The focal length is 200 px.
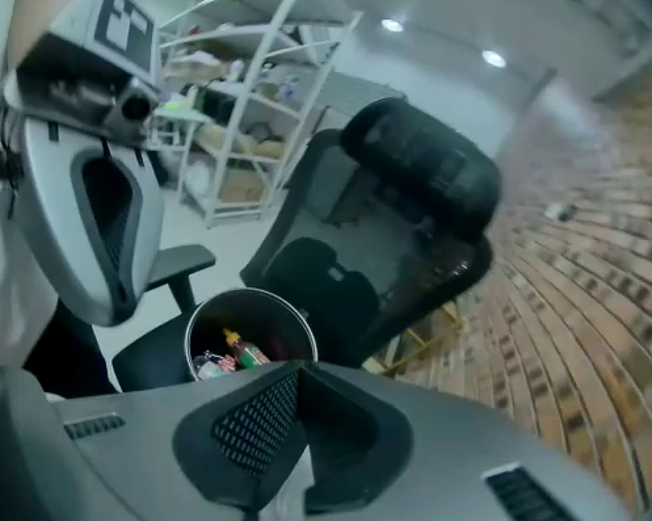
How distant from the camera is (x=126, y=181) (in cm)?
7.7

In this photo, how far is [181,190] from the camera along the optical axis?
1377 mm

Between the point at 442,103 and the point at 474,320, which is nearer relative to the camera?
the point at 474,320

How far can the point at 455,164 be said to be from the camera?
326 mm

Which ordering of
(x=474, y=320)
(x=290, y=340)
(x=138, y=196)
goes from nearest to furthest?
1. (x=138, y=196)
2. (x=290, y=340)
3. (x=474, y=320)

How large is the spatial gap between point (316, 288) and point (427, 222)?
1.015 feet

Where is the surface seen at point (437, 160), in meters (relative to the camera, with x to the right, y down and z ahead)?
(0.218, -0.190, 0.339)

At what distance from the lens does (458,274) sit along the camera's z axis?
0.394 metres

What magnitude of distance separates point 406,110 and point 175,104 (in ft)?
5.510

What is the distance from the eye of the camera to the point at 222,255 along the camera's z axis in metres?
1.363

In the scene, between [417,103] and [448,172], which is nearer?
[448,172]

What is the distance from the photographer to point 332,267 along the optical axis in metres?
0.498

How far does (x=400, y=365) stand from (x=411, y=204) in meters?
1.171

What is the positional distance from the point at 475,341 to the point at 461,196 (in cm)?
78.3

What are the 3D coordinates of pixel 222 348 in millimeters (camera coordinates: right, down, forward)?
(-242, 211, 408)

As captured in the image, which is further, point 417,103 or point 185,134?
point 417,103

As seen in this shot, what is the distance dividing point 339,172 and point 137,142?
0.419 m

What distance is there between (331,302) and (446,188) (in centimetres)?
37.2

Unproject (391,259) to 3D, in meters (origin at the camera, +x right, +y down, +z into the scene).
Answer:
(0.149, -0.003, 0.442)

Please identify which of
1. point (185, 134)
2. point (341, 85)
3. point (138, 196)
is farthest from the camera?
point (341, 85)

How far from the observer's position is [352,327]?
503 mm

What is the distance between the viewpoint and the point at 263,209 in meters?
1.804

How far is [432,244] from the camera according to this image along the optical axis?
40.1 cm
